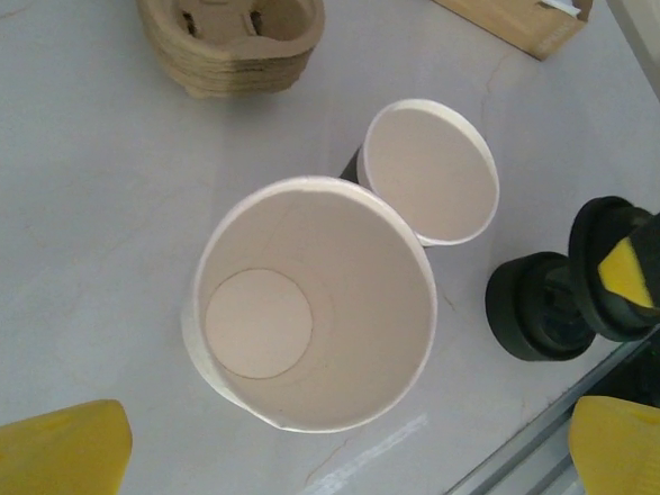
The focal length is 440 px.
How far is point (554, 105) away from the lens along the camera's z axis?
1.543ft

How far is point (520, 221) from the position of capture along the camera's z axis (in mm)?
408

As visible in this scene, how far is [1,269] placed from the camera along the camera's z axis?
0.830ft

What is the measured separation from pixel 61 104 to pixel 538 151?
0.413 metres

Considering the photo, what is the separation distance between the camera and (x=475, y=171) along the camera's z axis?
0.850 feet

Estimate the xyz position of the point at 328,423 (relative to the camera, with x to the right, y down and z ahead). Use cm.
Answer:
(0.0, 5.7, 14.1)

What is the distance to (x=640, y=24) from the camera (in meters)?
0.588

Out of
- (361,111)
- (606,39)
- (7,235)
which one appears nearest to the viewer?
(7,235)

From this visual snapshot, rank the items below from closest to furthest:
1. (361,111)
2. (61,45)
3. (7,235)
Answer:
1. (7,235)
2. (61,45)
3. (361,111)

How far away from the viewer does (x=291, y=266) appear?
0.244 metres

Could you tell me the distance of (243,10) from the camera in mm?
309

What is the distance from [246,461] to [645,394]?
14.16 inches

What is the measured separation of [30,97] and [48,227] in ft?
0.284

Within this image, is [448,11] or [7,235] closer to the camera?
[7,235]

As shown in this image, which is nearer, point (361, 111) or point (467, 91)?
point (361, 111)

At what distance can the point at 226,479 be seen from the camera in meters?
0.266

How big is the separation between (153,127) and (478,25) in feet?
1.133

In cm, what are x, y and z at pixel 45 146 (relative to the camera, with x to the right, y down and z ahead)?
(-17.7, -6.2, 27.8)

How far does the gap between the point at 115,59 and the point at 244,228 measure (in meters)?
0.217

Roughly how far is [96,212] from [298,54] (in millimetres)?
159

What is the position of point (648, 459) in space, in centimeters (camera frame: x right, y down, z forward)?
(5.2, 3.4, 6.9)

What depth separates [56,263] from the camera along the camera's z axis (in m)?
0.264

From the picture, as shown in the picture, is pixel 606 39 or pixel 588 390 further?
pixel 606 39
